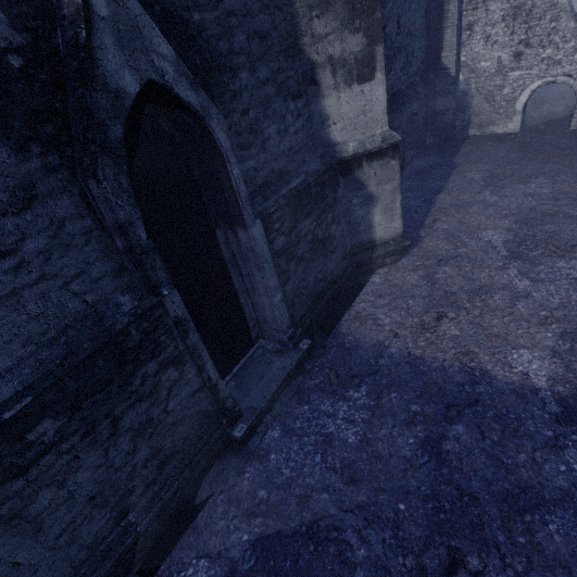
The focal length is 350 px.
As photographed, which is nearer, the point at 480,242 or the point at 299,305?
the point at 299,305

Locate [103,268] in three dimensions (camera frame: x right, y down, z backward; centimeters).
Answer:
(-177, -19, -322)

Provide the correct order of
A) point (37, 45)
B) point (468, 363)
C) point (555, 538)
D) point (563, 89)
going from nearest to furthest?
point (37, 45)
point (555, 538)
point (468, 363)
point (563, 89)

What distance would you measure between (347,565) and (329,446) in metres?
1.20

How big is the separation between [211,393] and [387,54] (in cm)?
879

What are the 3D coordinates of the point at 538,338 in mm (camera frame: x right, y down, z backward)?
(3425, 682, -5039)

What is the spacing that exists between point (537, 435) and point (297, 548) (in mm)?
2865

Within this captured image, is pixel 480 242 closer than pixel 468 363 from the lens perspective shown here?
No

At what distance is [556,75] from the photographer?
33.5 ft

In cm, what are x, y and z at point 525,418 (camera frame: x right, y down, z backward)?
(270, 149, -420)

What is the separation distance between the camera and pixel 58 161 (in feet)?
9.02

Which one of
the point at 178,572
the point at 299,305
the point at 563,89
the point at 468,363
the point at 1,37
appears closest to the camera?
the point at 1,37

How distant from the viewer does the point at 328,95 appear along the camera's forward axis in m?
5.45

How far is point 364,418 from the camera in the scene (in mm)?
4595

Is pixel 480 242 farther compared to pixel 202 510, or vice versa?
pixel 480 242

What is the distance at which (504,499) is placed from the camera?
360 cm

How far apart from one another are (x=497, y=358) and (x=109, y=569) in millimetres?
5199

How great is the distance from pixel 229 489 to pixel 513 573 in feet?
9.31

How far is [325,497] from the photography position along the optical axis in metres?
3.93

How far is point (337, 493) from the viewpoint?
3937 millimetres

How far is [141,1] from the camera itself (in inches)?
122

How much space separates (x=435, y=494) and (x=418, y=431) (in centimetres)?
71

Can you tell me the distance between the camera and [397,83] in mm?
9290
